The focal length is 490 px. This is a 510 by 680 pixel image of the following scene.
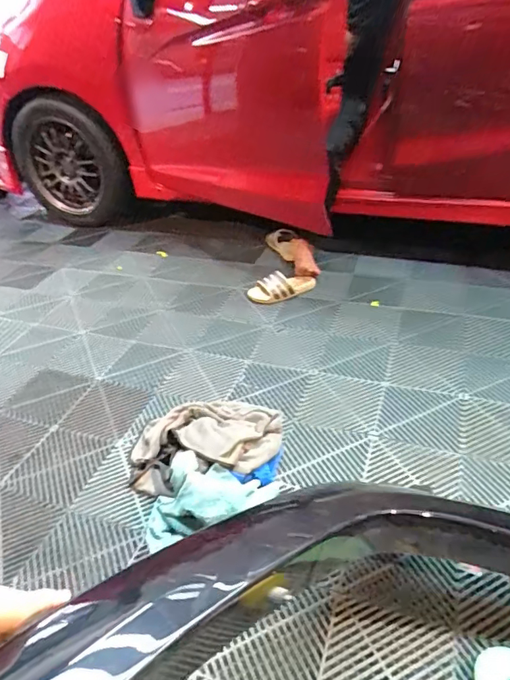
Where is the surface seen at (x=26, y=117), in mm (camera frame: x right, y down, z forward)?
(-1064, -1034, 2287)

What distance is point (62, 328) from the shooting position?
64.39 inches

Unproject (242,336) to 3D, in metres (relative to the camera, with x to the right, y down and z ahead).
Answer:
(-0.038, -0.011, 1.539)

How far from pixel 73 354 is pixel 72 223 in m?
1.113

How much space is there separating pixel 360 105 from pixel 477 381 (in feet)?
3.800

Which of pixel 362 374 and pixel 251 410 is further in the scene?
pixel 362 374

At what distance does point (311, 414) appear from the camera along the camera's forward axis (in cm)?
125.1

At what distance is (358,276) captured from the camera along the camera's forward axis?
1.747 metres

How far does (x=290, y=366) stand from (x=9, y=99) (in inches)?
83.33

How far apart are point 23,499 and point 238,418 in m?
0.505

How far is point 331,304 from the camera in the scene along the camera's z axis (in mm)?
1630

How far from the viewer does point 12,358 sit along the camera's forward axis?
1525mm

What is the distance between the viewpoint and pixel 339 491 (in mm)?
793

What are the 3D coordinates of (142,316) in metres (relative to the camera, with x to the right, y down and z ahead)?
(-0.385, -0.080, 1.685)

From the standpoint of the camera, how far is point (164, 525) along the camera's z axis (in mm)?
983

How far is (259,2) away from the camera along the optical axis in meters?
1.488

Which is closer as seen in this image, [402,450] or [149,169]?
[402,450]

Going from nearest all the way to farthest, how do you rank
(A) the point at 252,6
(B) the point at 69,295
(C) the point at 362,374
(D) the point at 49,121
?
(C) the point at 362,374 → (A) the point at 252,6 → (B) the point at 69,295 → (D) the point at 49,121

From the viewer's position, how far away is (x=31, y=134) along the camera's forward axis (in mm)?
2290

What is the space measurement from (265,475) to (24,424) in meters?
0.665

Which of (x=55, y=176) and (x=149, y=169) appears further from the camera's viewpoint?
(x=55, y=176)

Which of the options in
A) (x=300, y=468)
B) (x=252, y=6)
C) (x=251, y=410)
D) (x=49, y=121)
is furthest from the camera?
(x=49, y=121)

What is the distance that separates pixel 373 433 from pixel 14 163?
2186 millimetres
